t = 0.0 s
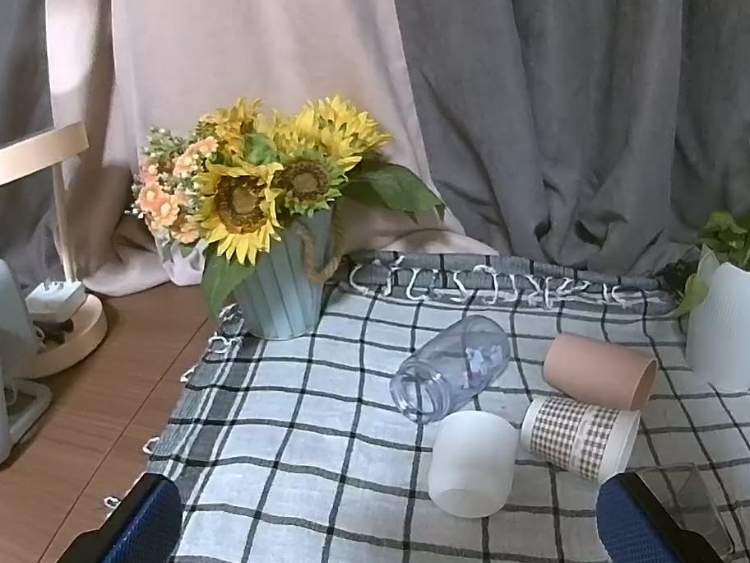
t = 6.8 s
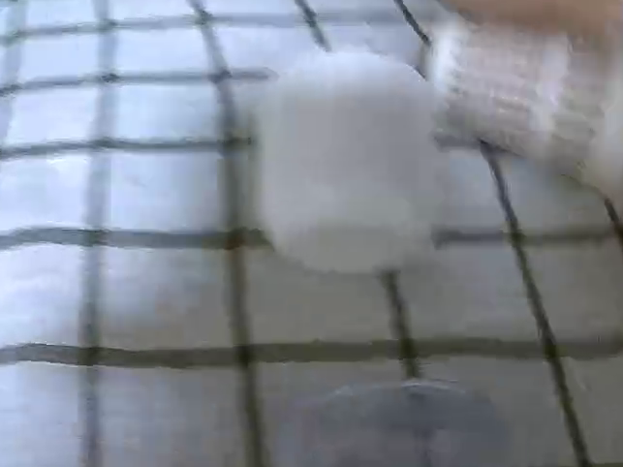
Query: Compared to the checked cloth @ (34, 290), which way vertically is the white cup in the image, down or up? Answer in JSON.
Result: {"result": "up"}
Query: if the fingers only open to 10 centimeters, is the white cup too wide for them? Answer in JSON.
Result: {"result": false}
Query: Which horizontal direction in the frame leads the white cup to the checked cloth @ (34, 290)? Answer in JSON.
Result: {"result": "left"}
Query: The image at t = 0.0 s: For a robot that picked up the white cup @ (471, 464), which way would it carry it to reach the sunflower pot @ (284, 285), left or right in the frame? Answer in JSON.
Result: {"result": "left"}
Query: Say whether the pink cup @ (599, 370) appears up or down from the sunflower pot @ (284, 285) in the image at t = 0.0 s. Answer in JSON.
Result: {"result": "down"}
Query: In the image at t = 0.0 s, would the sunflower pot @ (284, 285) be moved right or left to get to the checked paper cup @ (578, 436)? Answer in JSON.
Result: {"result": "right"}
